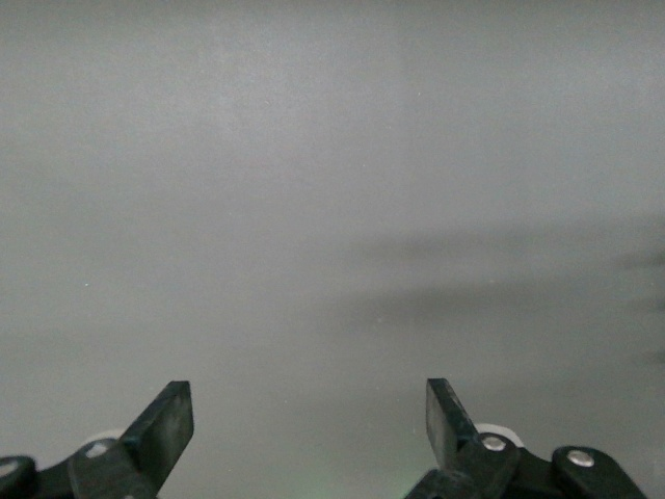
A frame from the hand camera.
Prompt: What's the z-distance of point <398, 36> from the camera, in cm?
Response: 45.8 centimeters.

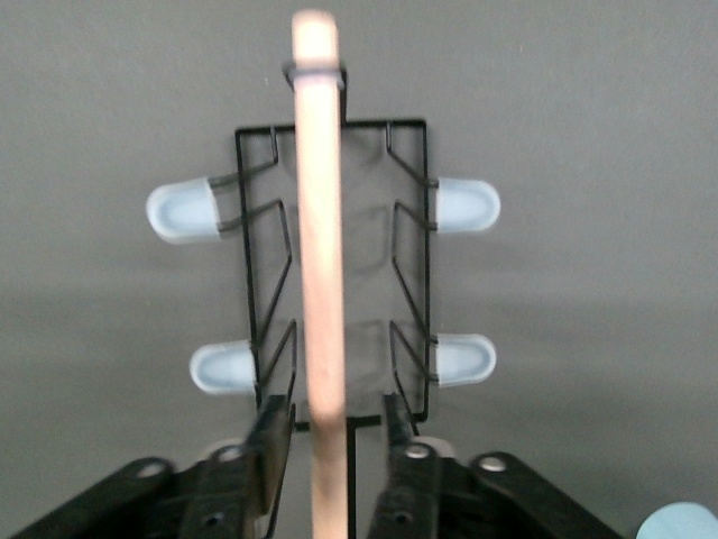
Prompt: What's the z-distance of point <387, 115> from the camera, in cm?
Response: 30.9 centimeters.

